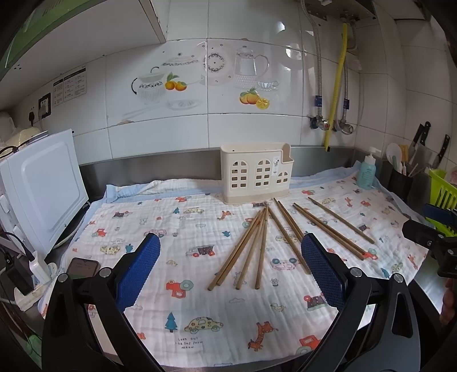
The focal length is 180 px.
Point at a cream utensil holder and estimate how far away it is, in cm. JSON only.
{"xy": [255, 174], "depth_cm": 43.3}
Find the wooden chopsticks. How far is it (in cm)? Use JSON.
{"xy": [262, 246], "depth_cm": 31.6}
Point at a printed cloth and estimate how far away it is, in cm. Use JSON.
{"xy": [199, 300], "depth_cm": 21.6}
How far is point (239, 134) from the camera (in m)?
0.547
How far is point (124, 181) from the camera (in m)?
0.503
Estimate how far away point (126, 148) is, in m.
0.484
